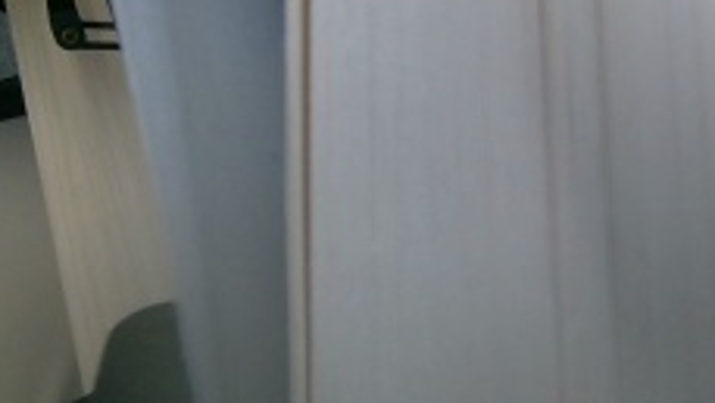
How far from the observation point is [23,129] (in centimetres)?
43.1

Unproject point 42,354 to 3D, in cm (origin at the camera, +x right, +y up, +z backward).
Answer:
(-17.0, -8.3, -40.4)

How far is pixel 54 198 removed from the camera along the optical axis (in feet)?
1.02

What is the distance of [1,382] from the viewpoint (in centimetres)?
40.3

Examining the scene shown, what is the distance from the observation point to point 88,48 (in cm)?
26.6

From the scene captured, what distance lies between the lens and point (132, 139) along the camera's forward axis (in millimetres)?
310

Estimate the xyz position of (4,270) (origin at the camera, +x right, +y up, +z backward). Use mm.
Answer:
(-185, -36, -394)

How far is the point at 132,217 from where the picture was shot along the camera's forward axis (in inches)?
11.98

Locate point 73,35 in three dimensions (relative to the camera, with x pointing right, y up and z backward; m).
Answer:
(-0.102, 0.061, -0.262)

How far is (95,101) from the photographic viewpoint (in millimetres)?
316

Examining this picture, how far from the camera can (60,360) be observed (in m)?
0.41

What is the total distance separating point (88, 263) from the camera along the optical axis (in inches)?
11.98
